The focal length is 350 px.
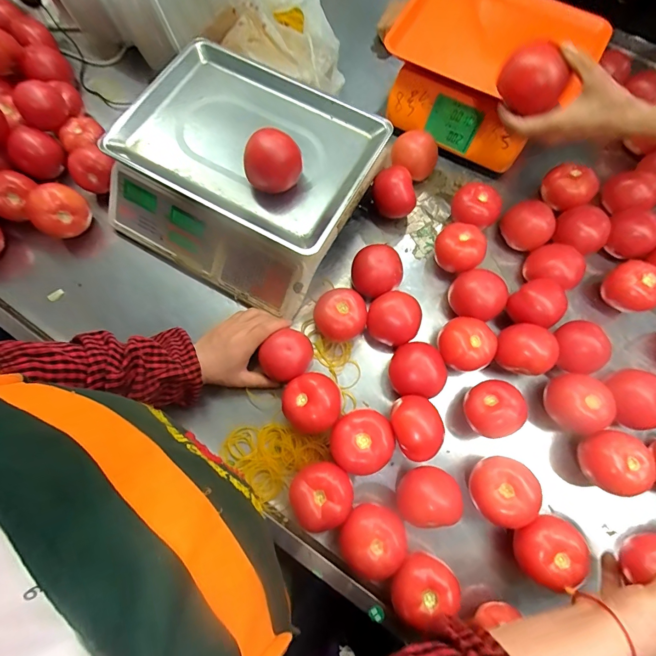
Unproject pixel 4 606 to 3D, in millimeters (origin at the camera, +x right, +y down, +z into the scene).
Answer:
(-149, 128, 163)

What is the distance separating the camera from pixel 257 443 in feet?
1.574

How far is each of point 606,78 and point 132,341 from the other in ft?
1.965

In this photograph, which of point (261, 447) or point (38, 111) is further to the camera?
point (38, 111)

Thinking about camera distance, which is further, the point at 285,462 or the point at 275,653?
the point at 285,462

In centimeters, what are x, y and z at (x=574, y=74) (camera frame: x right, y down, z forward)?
(27.3, -28.1, 39.2)

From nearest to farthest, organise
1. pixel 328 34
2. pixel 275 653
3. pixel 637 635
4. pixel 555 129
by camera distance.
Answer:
pixel 275 653 → pixel 637 635 → pixel 555 129 → pixel 328 34

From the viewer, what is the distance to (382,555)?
39.5cm

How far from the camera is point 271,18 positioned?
563 mm

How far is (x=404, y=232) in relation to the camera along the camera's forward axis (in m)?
0.584

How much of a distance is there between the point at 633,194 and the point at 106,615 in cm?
77.7

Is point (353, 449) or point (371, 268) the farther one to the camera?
point (371, 268)

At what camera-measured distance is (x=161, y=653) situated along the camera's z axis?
17.7 cm

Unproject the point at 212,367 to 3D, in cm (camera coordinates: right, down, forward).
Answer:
(-15.2, 5.2, 46.8)

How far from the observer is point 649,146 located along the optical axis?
59.2 centimetres

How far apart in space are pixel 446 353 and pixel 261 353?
0.822 ft

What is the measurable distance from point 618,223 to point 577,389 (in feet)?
0.922

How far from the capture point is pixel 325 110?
0.525 m

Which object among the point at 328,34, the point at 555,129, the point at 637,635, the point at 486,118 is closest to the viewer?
the point at 637,635

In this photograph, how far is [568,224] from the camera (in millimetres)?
539

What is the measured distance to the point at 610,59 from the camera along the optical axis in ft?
1.975

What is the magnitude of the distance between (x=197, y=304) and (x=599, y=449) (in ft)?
1.889

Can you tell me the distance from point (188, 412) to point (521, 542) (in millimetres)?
448
